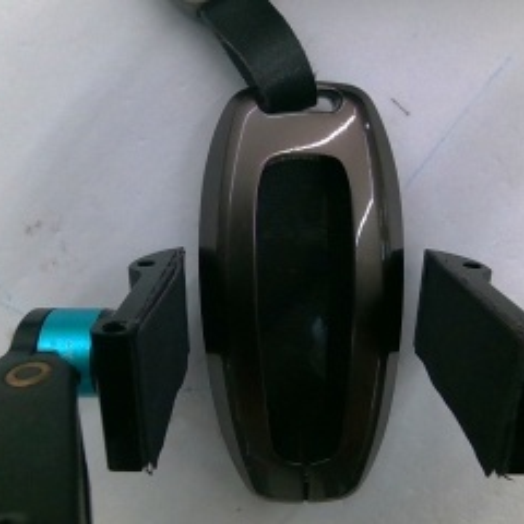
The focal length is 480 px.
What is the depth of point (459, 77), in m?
0.10
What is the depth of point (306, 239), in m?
0.09
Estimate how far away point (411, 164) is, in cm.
10.5
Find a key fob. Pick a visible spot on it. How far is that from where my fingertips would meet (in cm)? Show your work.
Where the fingertips would meet: pixel (298, 293), depth: about 11.4 cm
Key fob: pixel (298, 295), depth: about 9.3 cm
Ahead = object depth - fingertip depth = 9.3 - 11.4 = -2.1 cm
Right of the fingertips: about -0.2 cm
Down from the fingertips: about -0.1 cm
Total distance = sqrt(ahead^2 + right^2 + down^2) = sqrt((-2.1)^2 + (-0.2)^2 + (-0.1)^2) = 2.1 cm
